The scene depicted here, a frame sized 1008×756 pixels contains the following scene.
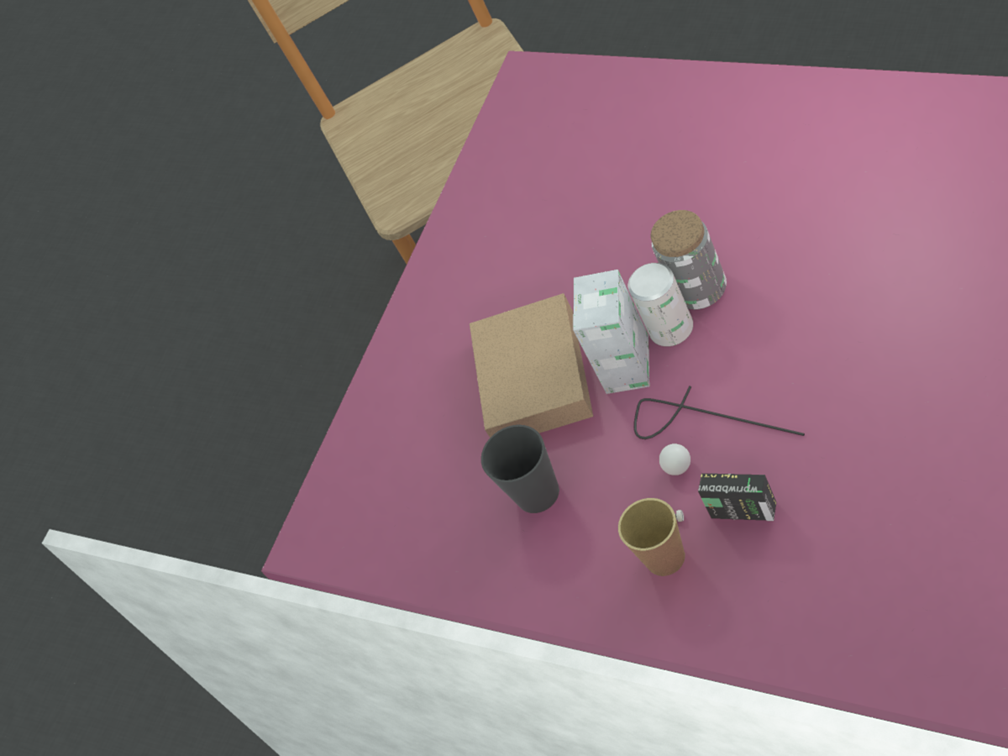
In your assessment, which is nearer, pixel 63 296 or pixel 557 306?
pixel 557 306

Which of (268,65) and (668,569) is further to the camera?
(268,65)

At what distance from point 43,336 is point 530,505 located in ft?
7.17

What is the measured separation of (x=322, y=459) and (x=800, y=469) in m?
0.73

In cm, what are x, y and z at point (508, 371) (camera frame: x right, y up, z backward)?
(0.7, 0.9, -254.2)

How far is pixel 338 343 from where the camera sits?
392.2 cm

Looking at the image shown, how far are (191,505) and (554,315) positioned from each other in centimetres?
148.8

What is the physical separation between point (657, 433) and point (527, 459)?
0.18 m

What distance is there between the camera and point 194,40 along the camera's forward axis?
4.70m

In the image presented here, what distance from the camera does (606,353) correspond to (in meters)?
2.44

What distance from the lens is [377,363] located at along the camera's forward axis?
269.8cm

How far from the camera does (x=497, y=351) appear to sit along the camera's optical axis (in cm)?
257.0

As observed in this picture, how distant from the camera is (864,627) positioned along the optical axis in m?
2.19

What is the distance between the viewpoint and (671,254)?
2447mm

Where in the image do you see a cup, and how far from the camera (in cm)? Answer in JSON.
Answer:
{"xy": [653, 535], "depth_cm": 233.7}

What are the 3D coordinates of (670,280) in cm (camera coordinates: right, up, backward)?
(23.3, 13.5, -244.0)

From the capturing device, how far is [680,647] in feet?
7.41
